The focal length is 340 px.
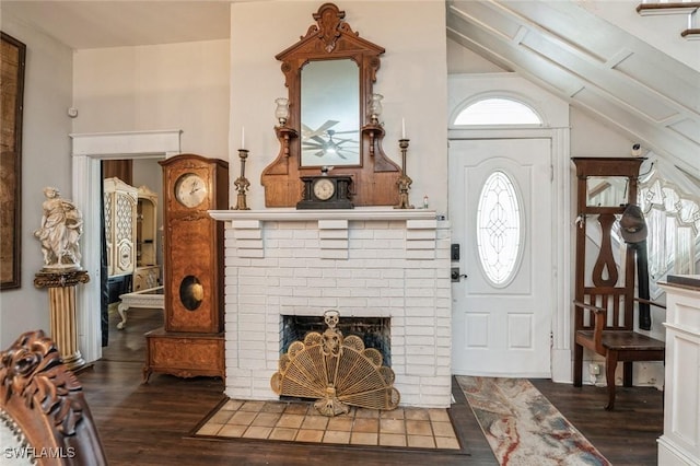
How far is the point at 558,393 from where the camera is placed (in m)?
2.82

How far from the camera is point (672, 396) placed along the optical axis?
5.82 feet

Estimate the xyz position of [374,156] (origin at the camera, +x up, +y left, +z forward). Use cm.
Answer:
(59, -19, 265)

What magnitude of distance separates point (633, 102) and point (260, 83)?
9.19 ft

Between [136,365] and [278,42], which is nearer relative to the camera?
[278,42]

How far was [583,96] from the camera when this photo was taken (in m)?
2.80

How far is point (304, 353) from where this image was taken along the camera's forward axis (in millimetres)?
2504

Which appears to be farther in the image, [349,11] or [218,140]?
[218,140]

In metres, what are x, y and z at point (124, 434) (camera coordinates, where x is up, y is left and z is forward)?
(-1.31, 1.47, 2.24)

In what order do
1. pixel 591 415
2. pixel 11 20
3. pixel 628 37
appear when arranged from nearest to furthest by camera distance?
1. pixel 628 37
2. pixel 591 415
3. pixel 11 20

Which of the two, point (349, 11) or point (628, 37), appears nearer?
point (628, 37)

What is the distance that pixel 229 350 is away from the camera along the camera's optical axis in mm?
2738

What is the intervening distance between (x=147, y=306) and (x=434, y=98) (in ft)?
14.4

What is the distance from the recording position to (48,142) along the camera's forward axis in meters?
3.29

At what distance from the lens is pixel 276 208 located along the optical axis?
8.99 ft

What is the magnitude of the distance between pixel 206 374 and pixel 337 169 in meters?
2.05

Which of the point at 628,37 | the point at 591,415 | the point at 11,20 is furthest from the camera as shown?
the point at 11,20

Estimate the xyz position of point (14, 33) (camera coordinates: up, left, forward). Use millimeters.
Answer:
(1746, 2933, 3010)

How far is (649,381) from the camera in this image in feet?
9.61

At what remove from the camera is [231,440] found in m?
2.17

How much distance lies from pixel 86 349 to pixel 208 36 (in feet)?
11.0

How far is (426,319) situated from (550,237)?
4.80 ft

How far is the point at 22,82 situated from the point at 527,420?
4961 millimetres
